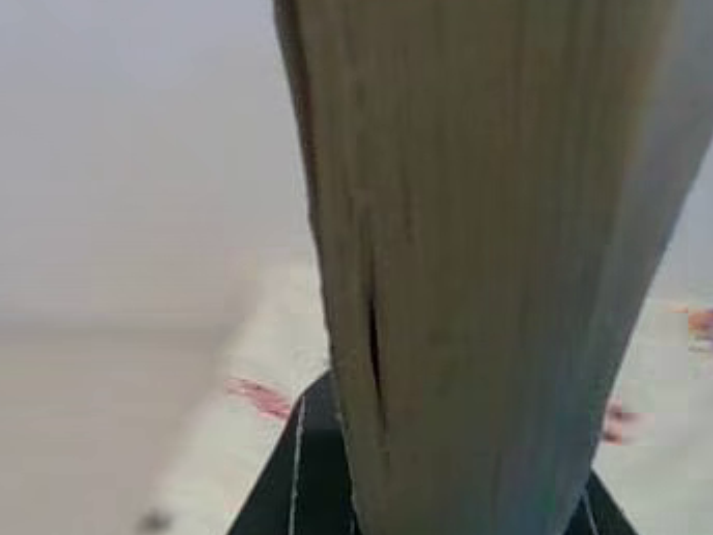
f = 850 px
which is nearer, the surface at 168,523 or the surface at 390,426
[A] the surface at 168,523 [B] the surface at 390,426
[B] the surface at 390,426
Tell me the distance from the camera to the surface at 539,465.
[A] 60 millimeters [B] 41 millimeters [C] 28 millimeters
[A] 60 millimeters
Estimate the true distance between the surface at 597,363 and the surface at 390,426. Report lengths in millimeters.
15 millimeters
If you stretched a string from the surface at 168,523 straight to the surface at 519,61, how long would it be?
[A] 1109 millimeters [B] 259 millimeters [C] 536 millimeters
[C] 536 millimeters
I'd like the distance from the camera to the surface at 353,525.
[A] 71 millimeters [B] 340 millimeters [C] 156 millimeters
[A] 71 millimeters
